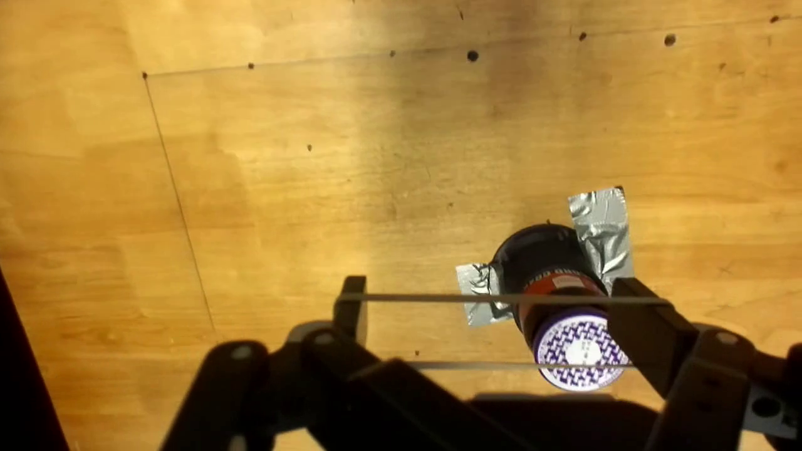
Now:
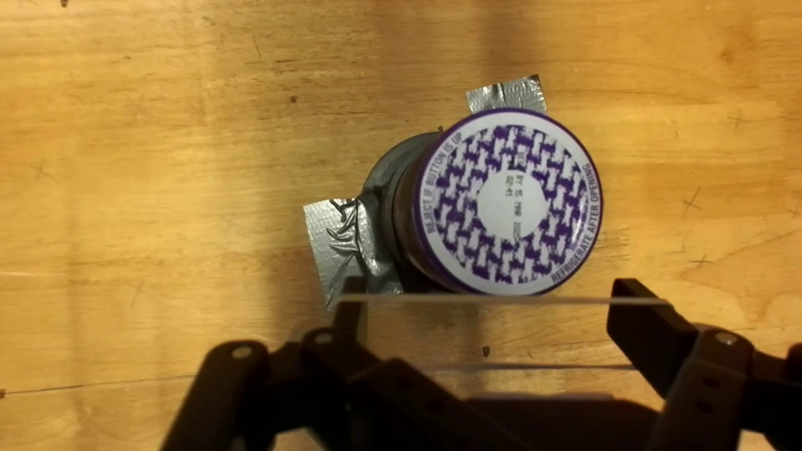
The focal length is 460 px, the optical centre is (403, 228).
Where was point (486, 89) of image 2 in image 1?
[583, 195]
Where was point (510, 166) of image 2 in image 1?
[585, 340]
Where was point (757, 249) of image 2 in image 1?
[770, 300]
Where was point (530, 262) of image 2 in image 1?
[590, 381]
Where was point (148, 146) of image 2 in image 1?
[363, 232]
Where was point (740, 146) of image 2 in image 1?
[775, 232]
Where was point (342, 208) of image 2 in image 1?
[479, 269]
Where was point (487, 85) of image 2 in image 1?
[584, 192]
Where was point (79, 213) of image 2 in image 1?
[326, 269]
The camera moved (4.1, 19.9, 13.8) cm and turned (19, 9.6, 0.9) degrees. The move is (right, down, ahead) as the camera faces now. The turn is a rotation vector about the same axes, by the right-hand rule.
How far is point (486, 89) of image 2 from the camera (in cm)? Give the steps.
In image 1: (583, 195)
Lens distortion: small
Without the rotation = (583, 195) rotated by (-19, -9.6, -0.9) degrees = (503, 346)
Parallax in y = 346 − 89 = 257 px
Pixels from centre = 346 − 228 = 118 px
Depth = (focal length × move down − pixels from centre × move ahead) / parallax = (460 × 19.9 − 118 × 13.8) / 257 = (9154 − 1628.4) / 257 = 7525.6 / 257 = 29.3 cm
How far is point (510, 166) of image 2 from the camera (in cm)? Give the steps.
In image 1: (585, 340)
Lens distortion: small
Without the rotation = (585, 340) rotated by (-19, -9.6, -0.9) degrees = (523, 508)
Parallax in y = 508 − 166 = 342 px
Pixels from centre = 508 − 228 = 280 px
Depth = (focal length × move down − pixels from centre × move ahead) / parallax = (460 × 19.9 − 280 × 13.8) / 342 = (9154 − 3864) / 342 = 5290 / 342 = 15.5 cm
